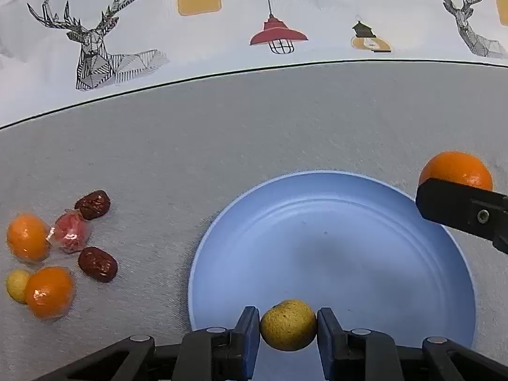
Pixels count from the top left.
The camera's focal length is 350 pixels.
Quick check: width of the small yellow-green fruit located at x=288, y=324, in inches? 0.9
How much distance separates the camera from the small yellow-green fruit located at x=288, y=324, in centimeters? 13.5
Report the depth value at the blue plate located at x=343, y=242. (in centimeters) 26.9
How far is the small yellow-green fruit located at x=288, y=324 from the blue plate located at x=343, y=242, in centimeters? 14.3
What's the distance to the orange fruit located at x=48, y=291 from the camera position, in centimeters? 20.1
